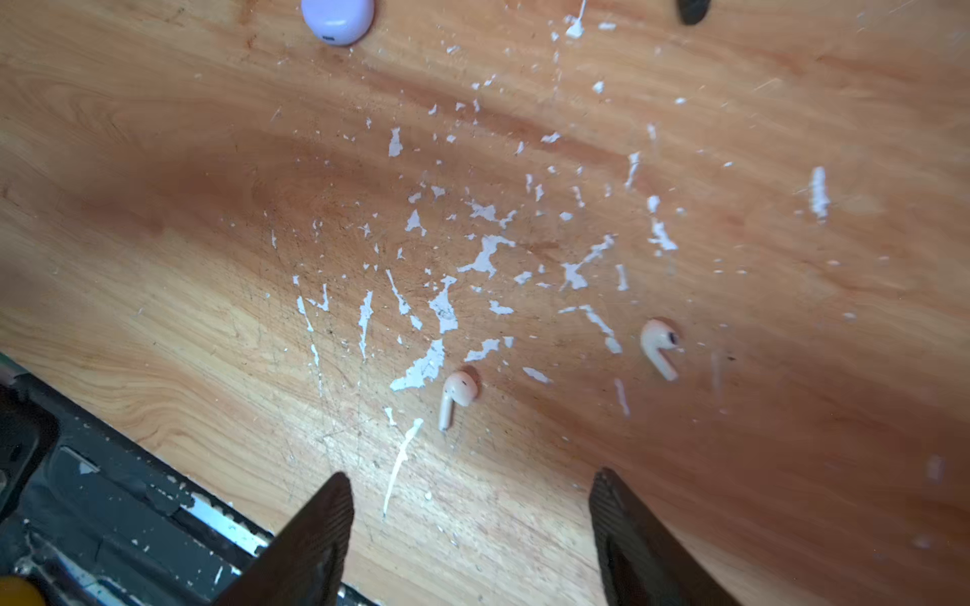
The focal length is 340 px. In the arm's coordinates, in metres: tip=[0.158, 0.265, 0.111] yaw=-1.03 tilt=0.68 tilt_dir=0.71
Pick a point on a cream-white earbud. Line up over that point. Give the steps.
Cream-white earbud: at (658, 337)
Spot straight below the gripper: (494, 427)
Gap right in the picture: about 0.087 m
Gap up in the picture: about 0.044 m
Picture right, in the arm's axes = (cos(yaw), sin(yaw)) = (cos(-1.03), sin(-1.03)) = (0.515, -0.857)
Picture up, in the arm's axes = (-sin(yaw), cos(yaw)) = (0.857, 0.515)
Move = gap right * picture right + gap up * picture up = 0.087 * (0.515, -0.857) + 0.044 * (0.857, 0.515) = (0.083, -0.052) m
Target = tip + move = (0.158, 0.265) + (0.083, -0.052) = (0.241, 0.213) m
Distance to move = sqrt(0.083^2 + (-0.052)^2) = 0.098 m
Lined up already (within 0.02 m)? 0.098 >= 0.02, so no
